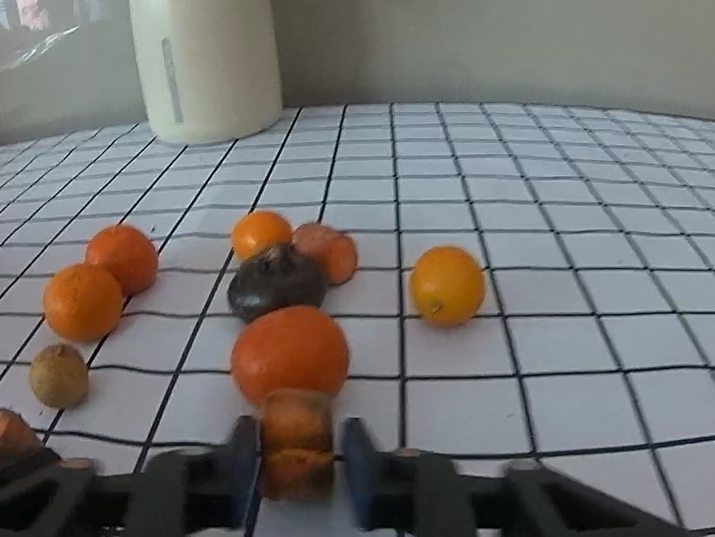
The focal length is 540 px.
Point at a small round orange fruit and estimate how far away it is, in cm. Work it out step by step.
Position in the image: (446, 280)
Edges: (447, 246), (447, 326)
Size in the image = 326 − 246 = 80 px
Physical size ≈ 3.4 cm
Distance from the camera = focal length × physical size ÷ size in the image = 540 × 3.4 ÷ 80 = 22.9 cm
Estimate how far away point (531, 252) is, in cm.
27.3
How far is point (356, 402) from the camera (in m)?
0.199
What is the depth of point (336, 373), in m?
0.182
